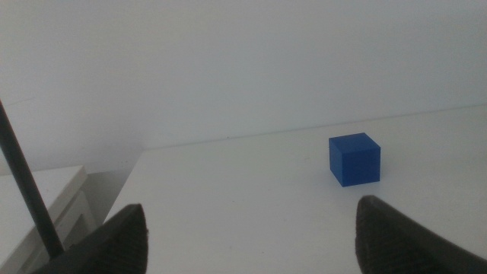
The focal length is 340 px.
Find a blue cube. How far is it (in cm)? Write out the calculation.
Position in the image: (355, 159)
Edges: (351, 135), (359, 184)
Apparent span = sqrt((359 - 351)**2 + (184 - 135)**2) = 50 px
True span ~ 6.6 cm
Depth = focal length * true span / apparent span = 340 * 6.6 / 50 = 44.9 cm
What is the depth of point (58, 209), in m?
0.497
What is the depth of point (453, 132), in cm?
54.2
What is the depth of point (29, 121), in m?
0.601
